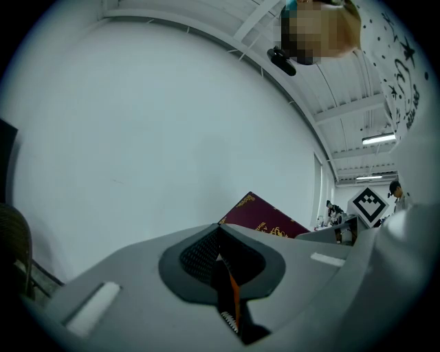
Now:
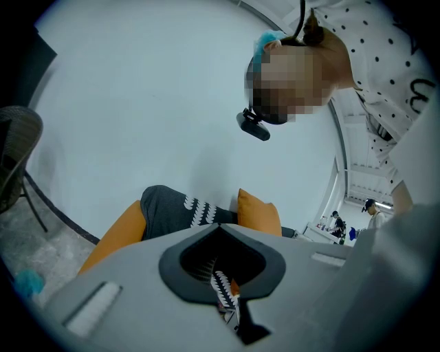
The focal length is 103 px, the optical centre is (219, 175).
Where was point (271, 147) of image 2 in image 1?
[252, 187]
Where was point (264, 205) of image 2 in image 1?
hidden
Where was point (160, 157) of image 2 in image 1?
[149, 237]
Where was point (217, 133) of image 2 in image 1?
[195, 198]
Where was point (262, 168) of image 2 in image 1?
hidden
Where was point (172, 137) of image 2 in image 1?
[153, 217]
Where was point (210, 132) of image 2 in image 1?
[187, 200]
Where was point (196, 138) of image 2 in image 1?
[176, 211]
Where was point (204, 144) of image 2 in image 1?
[185, 213]
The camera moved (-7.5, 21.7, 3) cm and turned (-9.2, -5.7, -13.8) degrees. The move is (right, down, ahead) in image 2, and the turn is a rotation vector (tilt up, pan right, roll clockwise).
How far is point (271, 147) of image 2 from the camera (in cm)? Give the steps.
In image 1: (252, 187)
Lens distortion: too large to triangulate
Depth by eye ≈ 63.3 cm
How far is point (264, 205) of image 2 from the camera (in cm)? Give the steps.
In image 1: hidden, so can't triangulate
Depth by eye ≈ 56.1 cm
